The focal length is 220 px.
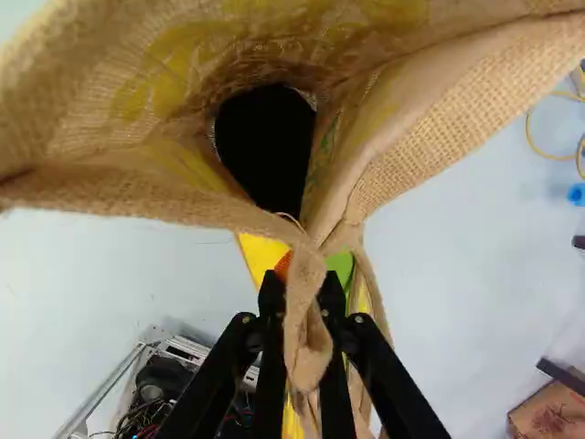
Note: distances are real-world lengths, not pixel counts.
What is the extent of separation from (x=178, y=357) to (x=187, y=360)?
0.024 m

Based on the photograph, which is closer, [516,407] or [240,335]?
[240,335]

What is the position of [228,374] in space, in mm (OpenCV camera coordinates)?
(-34, 69, 102)

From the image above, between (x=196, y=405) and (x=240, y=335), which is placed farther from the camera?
(x=240, y=335)

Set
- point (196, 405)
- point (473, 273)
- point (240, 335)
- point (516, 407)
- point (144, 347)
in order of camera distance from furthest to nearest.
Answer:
point (516, 407) > point (473, 273) > point (144, 347) > point (240, 335) > point (196, 405)

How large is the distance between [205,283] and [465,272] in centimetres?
70.2

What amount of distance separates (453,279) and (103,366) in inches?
40.51

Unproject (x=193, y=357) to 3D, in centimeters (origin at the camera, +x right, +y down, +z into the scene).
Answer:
(-27.3, 32.4, 54.8)

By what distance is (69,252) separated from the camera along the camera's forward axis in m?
0.528

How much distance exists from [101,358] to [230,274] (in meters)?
0.469

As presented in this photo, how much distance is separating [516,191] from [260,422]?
0.743m

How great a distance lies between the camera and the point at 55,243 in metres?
0.520

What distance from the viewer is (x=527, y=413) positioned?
711 mm

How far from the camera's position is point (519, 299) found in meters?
0.624

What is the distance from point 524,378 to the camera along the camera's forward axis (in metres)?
0.708

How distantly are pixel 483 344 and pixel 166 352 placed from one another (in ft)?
2.923

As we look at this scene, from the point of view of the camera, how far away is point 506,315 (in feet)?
2.084

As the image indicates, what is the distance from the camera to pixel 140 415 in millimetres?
492

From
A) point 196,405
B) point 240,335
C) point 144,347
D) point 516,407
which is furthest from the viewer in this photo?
point 516,407

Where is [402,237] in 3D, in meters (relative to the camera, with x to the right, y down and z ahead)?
(0.255, 0.023, 0.557)

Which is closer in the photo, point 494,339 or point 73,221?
point 73,221

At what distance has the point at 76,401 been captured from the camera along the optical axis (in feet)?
2.115

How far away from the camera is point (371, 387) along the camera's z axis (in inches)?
4.11
